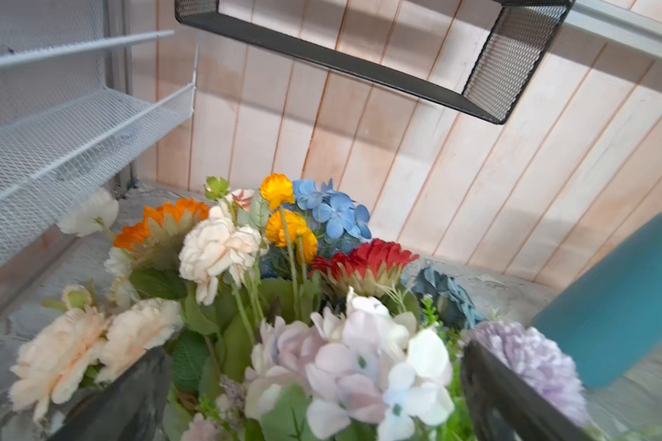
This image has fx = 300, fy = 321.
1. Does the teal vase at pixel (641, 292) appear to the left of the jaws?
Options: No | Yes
No
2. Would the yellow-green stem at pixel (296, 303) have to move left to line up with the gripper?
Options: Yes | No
No
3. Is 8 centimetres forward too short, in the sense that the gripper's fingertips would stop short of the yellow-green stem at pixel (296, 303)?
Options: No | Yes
Yes
